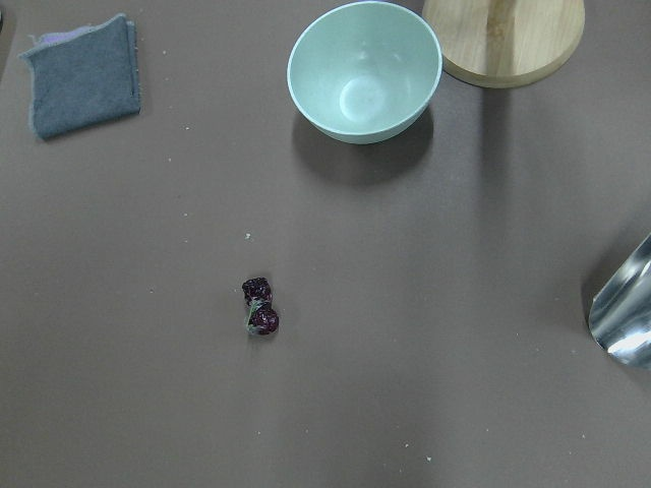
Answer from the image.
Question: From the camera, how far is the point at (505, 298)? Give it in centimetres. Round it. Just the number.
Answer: 39

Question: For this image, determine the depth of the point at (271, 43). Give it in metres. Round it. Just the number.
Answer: 0.50

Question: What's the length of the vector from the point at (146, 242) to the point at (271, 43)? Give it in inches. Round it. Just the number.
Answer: 10

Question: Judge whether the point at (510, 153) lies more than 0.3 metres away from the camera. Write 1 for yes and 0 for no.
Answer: 1

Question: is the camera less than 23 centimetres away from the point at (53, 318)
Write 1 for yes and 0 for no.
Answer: 0

